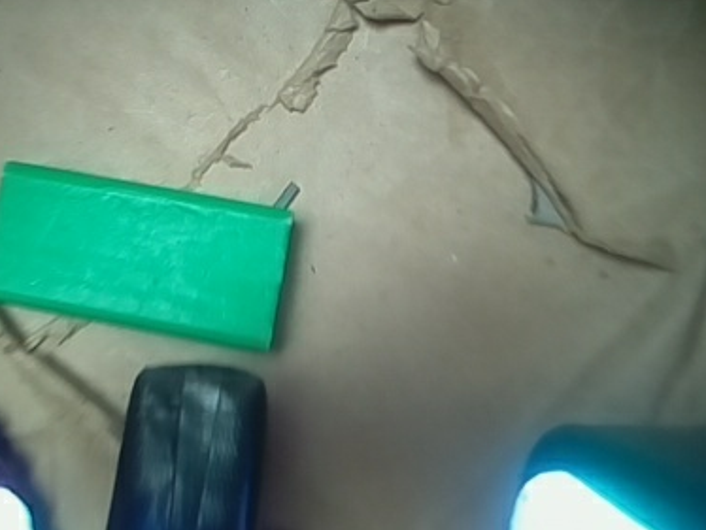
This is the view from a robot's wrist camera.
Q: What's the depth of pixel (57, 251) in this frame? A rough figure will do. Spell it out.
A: Five inches.
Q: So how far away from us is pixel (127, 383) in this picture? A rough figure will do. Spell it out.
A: Five inches.
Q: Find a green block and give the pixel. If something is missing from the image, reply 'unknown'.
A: (140, 257)
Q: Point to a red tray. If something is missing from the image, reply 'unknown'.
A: unknown
